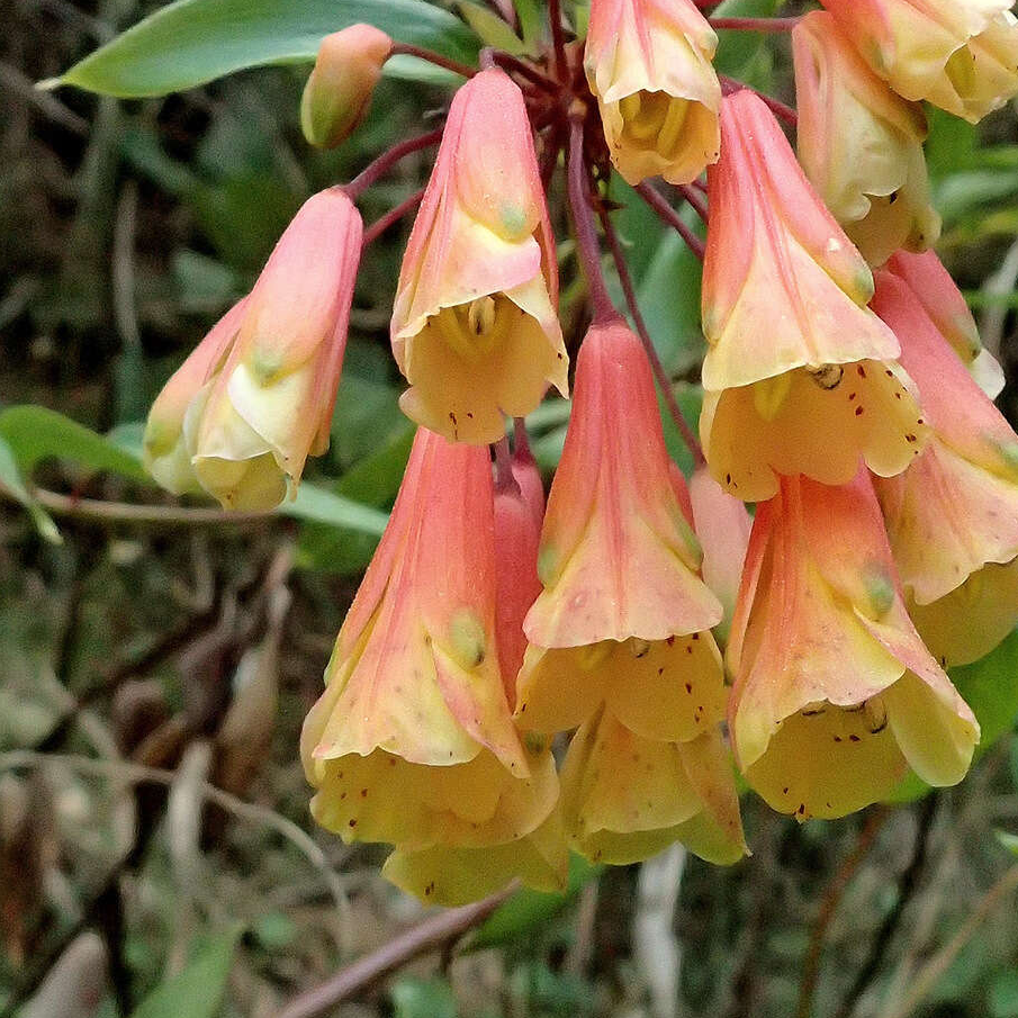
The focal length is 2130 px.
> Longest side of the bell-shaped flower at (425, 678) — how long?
Probably 1.9 in.
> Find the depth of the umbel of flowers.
It's about 9.4 in away.
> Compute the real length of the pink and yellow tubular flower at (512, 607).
2.1 in end to end.
